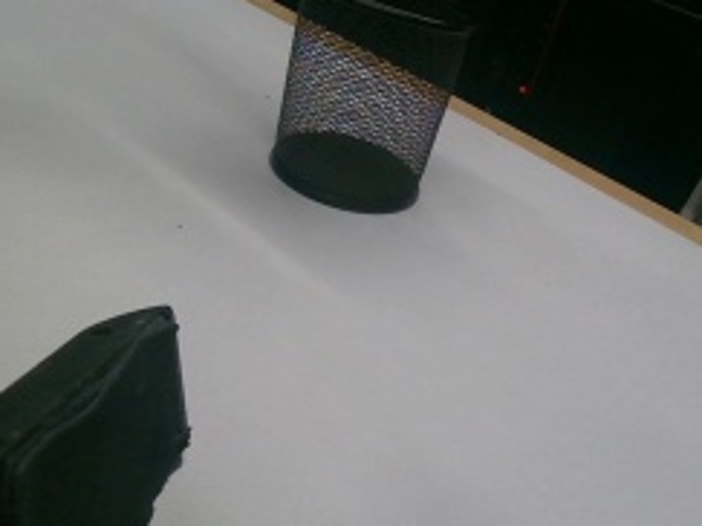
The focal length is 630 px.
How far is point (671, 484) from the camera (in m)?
0.219
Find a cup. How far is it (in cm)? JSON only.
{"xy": [382, 30], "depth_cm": 26.7}
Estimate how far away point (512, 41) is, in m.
1.981
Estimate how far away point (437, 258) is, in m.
0.302
